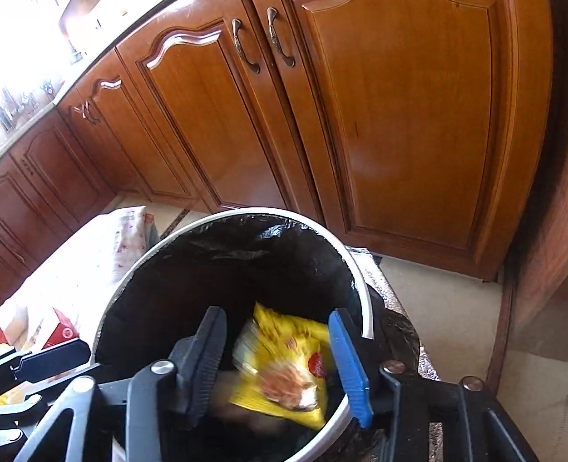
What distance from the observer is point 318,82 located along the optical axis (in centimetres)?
43.1

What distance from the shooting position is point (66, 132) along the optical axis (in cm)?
110.5

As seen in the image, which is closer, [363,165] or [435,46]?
[435,46]

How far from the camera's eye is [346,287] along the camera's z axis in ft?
0.570

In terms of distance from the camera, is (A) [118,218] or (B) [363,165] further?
(B) [363,165]

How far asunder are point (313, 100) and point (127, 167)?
979 millimetres

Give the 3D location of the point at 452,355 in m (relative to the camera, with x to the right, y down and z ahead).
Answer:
(0.379, 0.271, 0.496)

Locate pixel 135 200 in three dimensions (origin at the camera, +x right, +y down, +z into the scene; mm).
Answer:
(-788, -167, 1332)

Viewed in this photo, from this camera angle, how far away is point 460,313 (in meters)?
0.549

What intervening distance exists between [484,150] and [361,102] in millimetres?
221

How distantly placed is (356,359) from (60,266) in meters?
0.440

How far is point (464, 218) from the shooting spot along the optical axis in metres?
0.477

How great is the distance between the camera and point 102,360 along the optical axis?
162 millimetres

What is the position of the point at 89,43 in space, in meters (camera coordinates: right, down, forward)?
(-1.007, -1.006, 0.956)

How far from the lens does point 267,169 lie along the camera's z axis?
0.670m

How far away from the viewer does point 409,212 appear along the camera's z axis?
546 millimetres

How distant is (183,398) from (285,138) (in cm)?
55.1

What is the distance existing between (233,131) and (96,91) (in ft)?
2.041

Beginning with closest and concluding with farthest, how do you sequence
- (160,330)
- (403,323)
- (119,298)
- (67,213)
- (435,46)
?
(403,323) → (119,298) → (160,330) → (435,46) → (67,213)

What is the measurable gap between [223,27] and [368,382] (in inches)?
21.61

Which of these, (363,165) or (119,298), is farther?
(363,165)

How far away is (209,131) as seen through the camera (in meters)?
0.660

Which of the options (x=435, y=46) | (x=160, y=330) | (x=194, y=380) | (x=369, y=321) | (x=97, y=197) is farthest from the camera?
(x=97, y=197)
